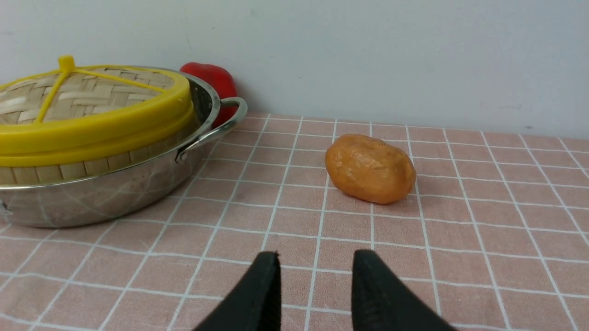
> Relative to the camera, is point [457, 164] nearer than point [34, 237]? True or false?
False.
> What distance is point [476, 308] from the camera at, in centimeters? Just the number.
31.1
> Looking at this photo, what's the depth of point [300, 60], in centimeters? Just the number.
56.2
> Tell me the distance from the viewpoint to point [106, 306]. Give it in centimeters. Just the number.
31.9
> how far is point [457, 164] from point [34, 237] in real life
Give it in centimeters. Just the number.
44.2
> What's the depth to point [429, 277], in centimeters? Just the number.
33.9
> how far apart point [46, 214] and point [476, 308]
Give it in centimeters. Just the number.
35.5
